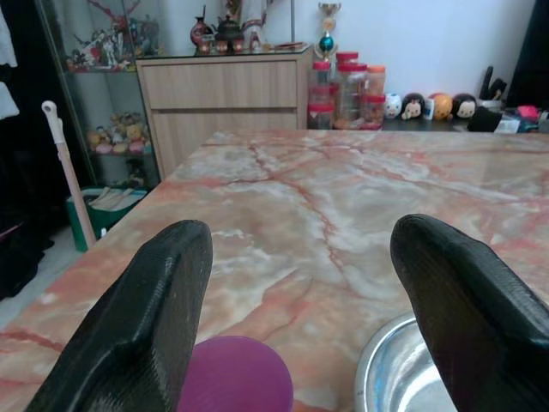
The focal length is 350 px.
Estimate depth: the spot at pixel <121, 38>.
150.5 centimetres
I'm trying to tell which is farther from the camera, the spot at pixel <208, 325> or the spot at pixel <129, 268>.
The spot at pixel <208, 325>
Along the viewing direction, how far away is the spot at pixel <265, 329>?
32.7 centimetres
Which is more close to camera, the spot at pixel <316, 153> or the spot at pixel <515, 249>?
The spot at pixel <515, 249>
